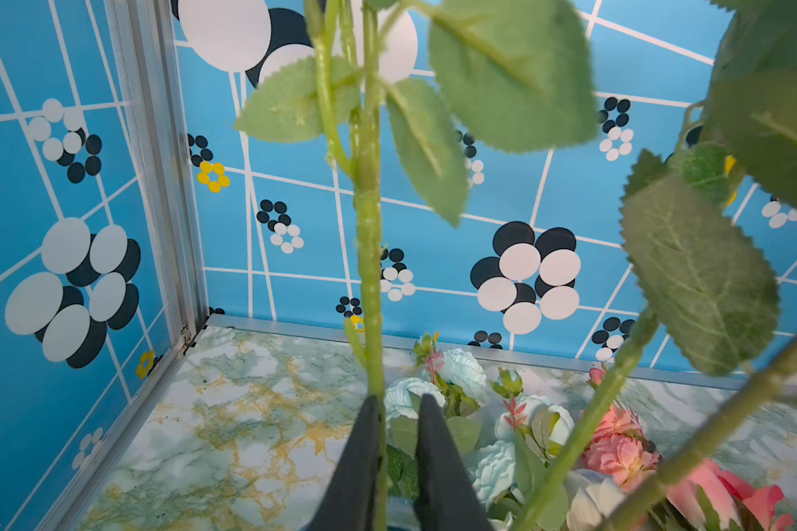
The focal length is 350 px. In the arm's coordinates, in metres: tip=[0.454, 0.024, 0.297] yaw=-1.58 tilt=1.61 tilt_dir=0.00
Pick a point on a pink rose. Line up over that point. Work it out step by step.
Pink rose: pixel (761, 499)
Spot straight below the gripper: below the image
Gap right in the image ≈ 0.369 m
Gap up in the image ≈ 0.121 m
Image right, in the arm's axes = (cos(yaw), sin(yaw)) = (cos(-1.58), sin(-1.58)) = (-0.009, -1.000)
Image up, in the arm's axes = (-sin(yaw), cos(yaw)) = (1.000, -0.009)
Move = gap right × image right + gap up × image up = 0.369 × (-0.009, -1.000) + 0.121 × (1.000, -0.009) = (0.118, -0.370) m
Goal = tip + move = (0.454, 0.024) + (0.118, -0.370) = (0.572, -0.346) m
Distance to move = √(0.118² + (-0.370)²) = 0.388 m
Lined up to begin with (within 0.02 m)? 0.388 ≥ 0.02, so no
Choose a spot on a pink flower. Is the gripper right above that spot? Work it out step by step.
Pink flower: pixel (616, 456)
Spot straight below the gripper: below the image
Gap right in the image ≈ 0.253 m
Gap up in the image ≈ 0.154 m
Image right, in the arm's axes = (cos(yaw), sin(yaw)) = (cos(-1.58), sin(-1.58)) = (-0.009, -1.000)
Image up, in the arm's axes = (-sin(yaw), cos(yaw)) = (1.000, -0.009)
Move = gap right × image right + gap up × image up = 0.253 × (-0.009, -1.000) + 0.154 × (1.000, -0.009) = (0.152, -0.254) m
Goal = tip + move = (0.454, 0.024) + (0.152, -0.254) = (0.606, -0.230) m
Distance to move = √(0.152² + (-0.254)²) = 0.296 m
Lined up (within 0.02 m)? 0.296 ≥ 0.02, so no
